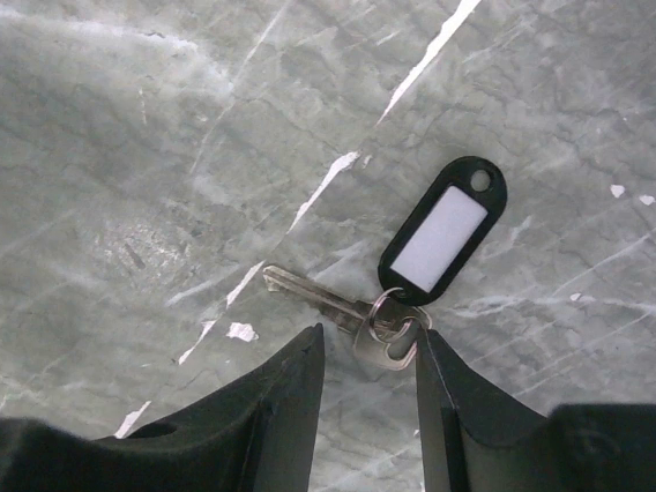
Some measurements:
[request] If this photo were mirrored side-to-side, on which side of centre would the black-framed white-label tag near 444,237 be: left or right?
[reply] left
[request] Sweeping a vertical line from the image's left edge toward its right, would it reach the black-framed white-label tag near 444,237 before the silvery key near 336,305?
[reply] no
